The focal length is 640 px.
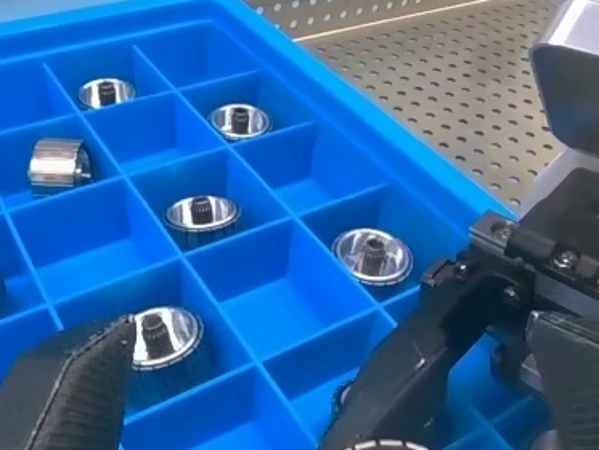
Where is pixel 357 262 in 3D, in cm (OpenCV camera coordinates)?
(2.3, 1.6, 26.1)

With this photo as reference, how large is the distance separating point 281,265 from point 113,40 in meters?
0.168

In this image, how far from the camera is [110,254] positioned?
27.9cm

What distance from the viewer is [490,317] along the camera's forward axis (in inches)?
7.19

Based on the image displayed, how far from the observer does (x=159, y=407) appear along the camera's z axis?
0.638 ft

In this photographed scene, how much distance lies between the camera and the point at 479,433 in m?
0.189

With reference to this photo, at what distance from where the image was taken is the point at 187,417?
0.202 m

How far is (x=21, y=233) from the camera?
0.259 metres

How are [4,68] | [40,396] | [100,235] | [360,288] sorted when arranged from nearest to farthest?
[40,396] → [360,288] → [100,235] → [4,68]

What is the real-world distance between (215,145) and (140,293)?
95mm

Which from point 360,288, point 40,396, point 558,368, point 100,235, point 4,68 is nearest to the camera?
point 40,396

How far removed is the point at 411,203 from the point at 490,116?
0.587ft

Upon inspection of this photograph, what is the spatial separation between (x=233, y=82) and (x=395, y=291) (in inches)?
5.93

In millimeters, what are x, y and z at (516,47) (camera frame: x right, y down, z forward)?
(165, -135, 504)

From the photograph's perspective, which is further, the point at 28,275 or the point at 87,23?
the point at 87,23

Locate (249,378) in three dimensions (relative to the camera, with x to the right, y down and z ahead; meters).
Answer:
(-0.017, 0.052, 0.207)

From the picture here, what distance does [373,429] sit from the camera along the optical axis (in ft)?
0.495

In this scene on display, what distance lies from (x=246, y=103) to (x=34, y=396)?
0.295 metres

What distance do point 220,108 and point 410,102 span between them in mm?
148

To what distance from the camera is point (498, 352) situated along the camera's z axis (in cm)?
18.7

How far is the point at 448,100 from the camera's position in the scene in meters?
0.434

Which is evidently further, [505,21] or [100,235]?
[505,21]
